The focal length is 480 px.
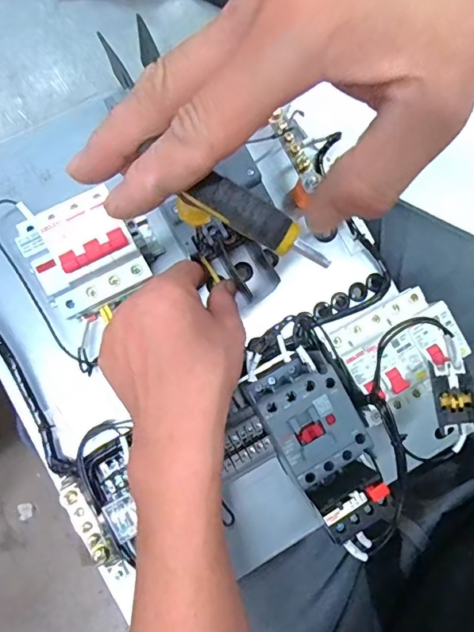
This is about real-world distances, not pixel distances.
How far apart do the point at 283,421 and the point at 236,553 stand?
15.4cm

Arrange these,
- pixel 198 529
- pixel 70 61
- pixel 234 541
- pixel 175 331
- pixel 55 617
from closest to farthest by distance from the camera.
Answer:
pixel 198 529
pixel 175 331
pixel 234 541
pixel 70 61
pixel 55 617

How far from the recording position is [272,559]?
385 millimetres

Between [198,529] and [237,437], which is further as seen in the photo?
[237,437]

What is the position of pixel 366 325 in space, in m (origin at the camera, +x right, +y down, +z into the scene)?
(0.100, 0.007, 0.360)

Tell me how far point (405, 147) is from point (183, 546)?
21.5 centimetres

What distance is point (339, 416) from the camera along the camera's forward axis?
30.7 centimetres

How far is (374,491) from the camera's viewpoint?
0.283 meters

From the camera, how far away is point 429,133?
15.7 centimetres

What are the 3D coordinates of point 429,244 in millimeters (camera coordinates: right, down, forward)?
(175, -65, 422)

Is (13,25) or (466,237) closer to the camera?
(466,237)

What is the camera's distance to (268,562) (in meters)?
0.384

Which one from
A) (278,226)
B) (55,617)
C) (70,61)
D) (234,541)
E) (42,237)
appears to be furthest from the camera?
(55,617)

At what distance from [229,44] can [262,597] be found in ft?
1.261

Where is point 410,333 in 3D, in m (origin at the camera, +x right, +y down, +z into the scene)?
(0.127, 0.013, 0.340)

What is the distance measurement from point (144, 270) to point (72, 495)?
0.179 metres

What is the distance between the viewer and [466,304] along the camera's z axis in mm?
416

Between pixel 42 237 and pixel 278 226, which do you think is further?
pixel 42 237

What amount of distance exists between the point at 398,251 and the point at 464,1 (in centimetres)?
30.5

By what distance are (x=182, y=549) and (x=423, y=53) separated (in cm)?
24.2

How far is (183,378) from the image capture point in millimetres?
278

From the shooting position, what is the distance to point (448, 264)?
1.373 ft

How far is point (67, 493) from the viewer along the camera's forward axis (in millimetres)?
362
